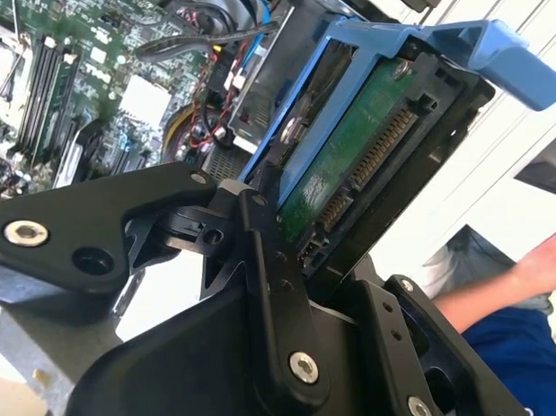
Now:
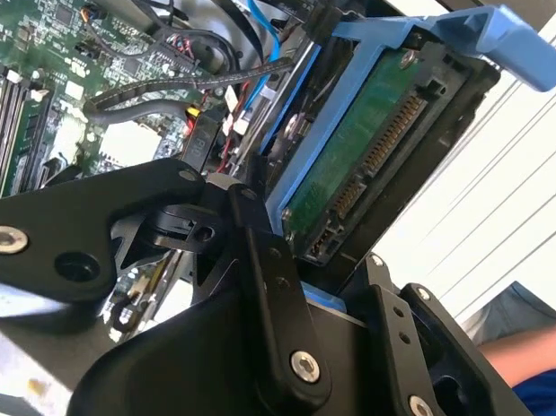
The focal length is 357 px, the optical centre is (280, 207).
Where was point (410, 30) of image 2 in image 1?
moved
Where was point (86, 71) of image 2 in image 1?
[109, 38]
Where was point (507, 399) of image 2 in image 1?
on the gripper
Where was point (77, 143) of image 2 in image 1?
[100, 101]
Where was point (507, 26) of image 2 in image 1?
moved
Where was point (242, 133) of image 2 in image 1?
[240, 87]
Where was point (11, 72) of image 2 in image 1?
[48, 38]
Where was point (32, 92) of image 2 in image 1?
[65, 56]
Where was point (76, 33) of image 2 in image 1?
[101, 6]
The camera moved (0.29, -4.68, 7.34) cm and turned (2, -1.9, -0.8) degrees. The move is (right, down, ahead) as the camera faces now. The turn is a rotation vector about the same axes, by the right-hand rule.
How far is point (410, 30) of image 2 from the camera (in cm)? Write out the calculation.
In image 1: it moved, so can't triangulate
Depth by eye ≈ 10.0 cm
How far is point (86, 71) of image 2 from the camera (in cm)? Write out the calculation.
In image 1: (109, 38)
Lens distortion: small
Without the rotation = (109, 38) rotated by (-2, 1.9, 0.8) degrees = (128, 53)
Disparity in x = 128 - 86 = 42 px
Pixels from centre = 128 - 280 = -152 px
Depth = (focal length * move right - pixels from centre * move ahead) / disparity = (357 * 0.29 - (-152) * 7.34) / 42 = (103.53 - (-1115.68)) / 42 = 1219.21 / 42 = 29.0 cm
